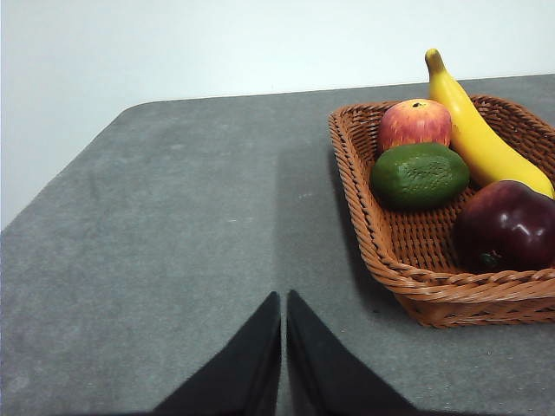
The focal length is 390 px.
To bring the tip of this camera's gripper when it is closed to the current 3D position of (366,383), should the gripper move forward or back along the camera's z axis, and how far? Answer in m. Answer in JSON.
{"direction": "back", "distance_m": 0.049}

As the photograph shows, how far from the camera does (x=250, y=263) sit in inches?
12.55

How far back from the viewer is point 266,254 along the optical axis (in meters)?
0.328

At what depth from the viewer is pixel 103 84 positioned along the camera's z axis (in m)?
0.686

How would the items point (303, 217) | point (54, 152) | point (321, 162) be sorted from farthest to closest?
point (54, 152) → point (321, 162) → point (303, 217)

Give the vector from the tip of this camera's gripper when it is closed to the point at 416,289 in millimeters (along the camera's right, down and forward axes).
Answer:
(68, 13, 81)

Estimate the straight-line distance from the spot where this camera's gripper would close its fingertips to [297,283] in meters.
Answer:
0.176

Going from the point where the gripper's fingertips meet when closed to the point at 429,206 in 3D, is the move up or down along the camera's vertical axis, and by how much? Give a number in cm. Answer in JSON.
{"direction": "up", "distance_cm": 3.1}

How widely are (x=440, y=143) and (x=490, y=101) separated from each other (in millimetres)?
112

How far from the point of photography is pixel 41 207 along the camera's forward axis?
415 millimetres

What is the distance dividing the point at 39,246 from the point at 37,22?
461mm

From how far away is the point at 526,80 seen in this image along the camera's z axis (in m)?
0.676

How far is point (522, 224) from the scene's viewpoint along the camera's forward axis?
240 millimetres

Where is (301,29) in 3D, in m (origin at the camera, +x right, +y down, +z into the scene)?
(0.029, -0.296, 0.652)

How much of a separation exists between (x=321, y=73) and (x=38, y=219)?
49.8 cm

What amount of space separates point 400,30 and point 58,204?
57.5 cm

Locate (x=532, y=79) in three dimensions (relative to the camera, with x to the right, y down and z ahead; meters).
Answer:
(0.427, -0.222, 0.679)

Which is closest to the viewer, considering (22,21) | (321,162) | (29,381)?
(29,381)

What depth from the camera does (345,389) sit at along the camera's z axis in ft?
0.237

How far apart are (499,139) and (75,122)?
68.5 centimetres

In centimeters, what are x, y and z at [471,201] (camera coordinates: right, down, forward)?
(12.9, -0.5, 27.3)

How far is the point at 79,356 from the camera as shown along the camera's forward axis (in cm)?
25.3

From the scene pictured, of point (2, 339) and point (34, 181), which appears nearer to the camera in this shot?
point (2, 339)

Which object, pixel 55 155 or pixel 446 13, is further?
pixel 55 155

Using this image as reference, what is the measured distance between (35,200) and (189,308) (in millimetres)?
261

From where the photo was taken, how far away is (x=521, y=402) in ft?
0.690

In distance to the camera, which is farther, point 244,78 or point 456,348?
point 244,78
